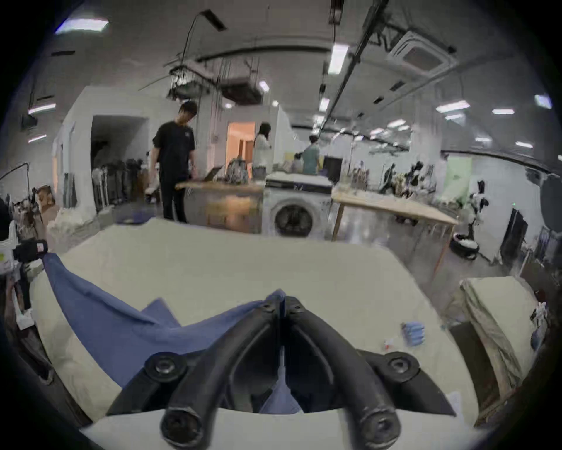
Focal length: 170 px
Could you check if the point at column 197, row 238 is closer to the camera than 200 cm? Return a boolean.
True
Tell me how far into the scene the point at column 348, row 262 sits, measured from the camera. No need to be exact.
80 cm.
In the actual world, the point at column 230, row 177 is how far from the point at column 371, row 250? No need to be exact.
Somewhere around 146 cm.
